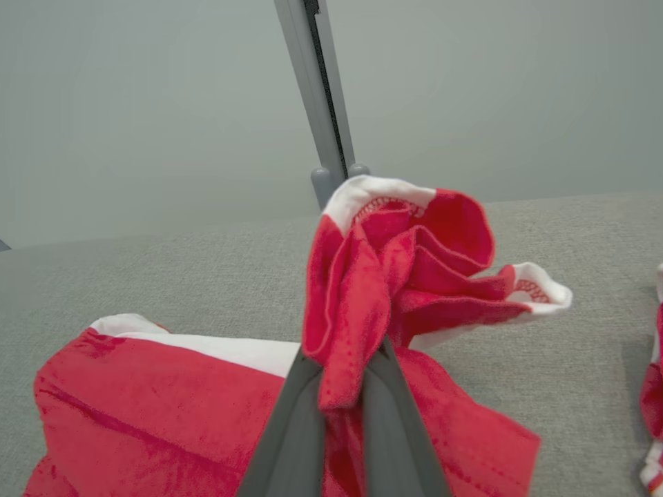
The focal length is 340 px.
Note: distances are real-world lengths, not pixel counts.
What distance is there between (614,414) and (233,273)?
27.2cm

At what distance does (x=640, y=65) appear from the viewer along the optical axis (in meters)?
0.455

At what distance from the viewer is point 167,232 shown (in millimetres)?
387

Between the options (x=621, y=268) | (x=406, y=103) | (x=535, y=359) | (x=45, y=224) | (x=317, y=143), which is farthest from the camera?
(x=45, y=224)

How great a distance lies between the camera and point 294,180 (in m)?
0.676

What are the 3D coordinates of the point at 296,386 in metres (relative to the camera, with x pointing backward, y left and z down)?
(-0.072, 0.008, 0.030)

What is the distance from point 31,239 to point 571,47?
1.259 m

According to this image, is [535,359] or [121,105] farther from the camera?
[121,105]

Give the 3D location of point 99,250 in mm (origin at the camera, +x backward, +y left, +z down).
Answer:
(-391, 265, 2)

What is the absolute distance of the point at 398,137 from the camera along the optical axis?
0.586 metres

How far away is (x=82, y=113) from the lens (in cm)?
64.3

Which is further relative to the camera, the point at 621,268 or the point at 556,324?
the point at 621,268

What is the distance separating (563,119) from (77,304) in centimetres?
67.3

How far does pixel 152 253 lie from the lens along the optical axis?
35.4 centimetres

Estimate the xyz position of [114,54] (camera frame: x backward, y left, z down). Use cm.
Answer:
(-56.0, 34.4, -30.8)

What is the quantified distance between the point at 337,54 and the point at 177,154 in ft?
1.174

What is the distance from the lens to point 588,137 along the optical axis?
533mm

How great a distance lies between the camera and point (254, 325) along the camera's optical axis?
243 millimetres

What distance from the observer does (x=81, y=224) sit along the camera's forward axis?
33.87 inches

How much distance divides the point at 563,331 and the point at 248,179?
2.009 ft

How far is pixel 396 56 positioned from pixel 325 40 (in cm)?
10.3

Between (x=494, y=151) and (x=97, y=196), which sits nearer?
(x=494, y=151)

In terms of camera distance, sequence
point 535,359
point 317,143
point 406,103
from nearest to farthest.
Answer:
point 535,359, point 406,103, point 317,143
